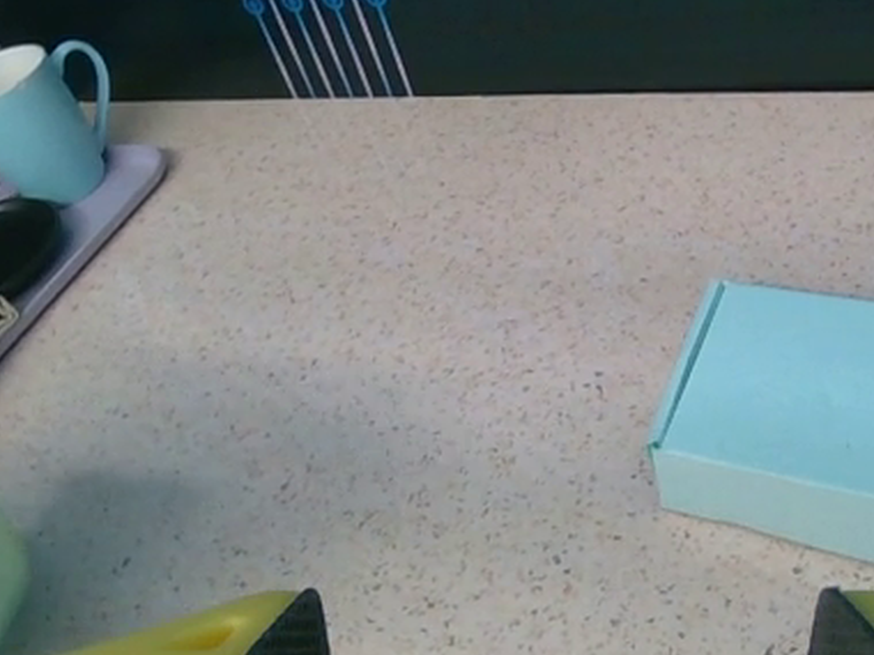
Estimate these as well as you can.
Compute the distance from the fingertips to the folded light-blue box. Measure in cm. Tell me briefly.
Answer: About 29 centimetres from the folded light-blue box.
